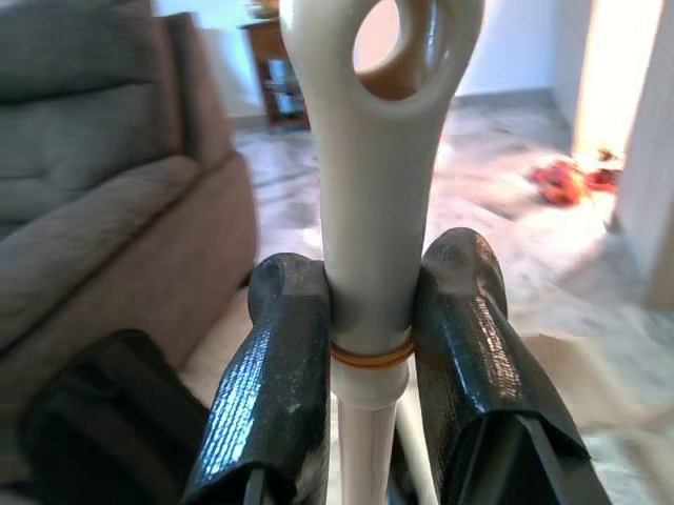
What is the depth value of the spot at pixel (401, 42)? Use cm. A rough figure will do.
7 cm.
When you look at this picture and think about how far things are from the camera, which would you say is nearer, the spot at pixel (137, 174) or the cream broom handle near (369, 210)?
The cream broom handle near (369, 210).
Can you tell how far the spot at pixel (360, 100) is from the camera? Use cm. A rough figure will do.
6 cm.
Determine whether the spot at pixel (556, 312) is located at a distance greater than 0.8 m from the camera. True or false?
True.
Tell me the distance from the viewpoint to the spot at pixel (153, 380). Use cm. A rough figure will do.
83 cm.
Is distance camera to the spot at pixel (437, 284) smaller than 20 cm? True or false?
True.
